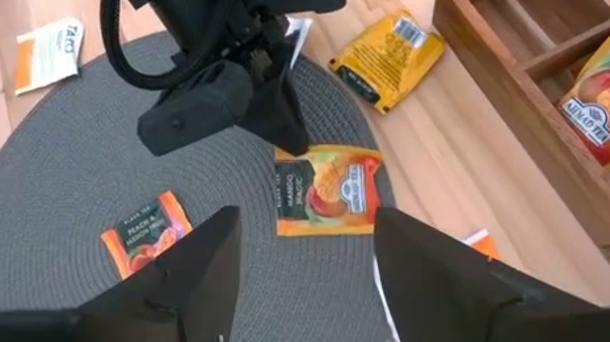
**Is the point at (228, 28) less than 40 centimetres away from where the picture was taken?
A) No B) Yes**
B

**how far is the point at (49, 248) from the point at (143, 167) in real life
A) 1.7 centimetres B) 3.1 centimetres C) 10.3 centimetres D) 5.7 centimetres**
C

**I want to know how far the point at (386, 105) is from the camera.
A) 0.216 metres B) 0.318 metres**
B

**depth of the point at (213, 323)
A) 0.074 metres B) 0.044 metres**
A

